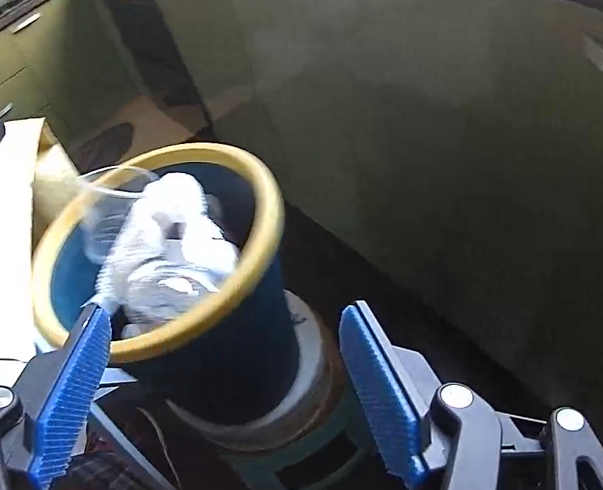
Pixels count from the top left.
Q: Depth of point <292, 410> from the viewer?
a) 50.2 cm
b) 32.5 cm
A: a
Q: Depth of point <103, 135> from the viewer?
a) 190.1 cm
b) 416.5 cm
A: a
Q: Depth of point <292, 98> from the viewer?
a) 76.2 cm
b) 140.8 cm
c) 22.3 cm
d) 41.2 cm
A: a
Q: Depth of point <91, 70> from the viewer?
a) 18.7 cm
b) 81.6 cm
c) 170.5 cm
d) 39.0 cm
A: c
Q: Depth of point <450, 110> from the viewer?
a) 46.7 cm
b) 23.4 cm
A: a
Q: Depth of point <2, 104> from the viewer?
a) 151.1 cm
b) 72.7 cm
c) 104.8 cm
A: a
